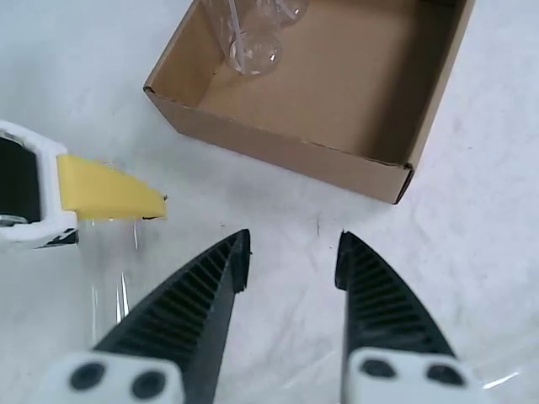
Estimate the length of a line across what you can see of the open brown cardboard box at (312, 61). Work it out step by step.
True size ≈ 15.8 cm
Endpoints: (183, 18), (438, 104)
Size in pixels = √((438 - 183)² + (104 - 18)²) = 269 px
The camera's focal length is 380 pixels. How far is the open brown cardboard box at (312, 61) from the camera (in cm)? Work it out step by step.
Depth = focal length × true size / size in pixels = 380 × 15.8 / 269 = 22.3 cm
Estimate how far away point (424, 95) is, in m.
0.258
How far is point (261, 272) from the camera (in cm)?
22.4
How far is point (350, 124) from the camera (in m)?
0.255
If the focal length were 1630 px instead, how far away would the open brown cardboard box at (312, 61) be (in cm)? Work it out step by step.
Depth = focal length × true size / size in pixels = 1630 × 15.8 / 269 = 95.7 cm
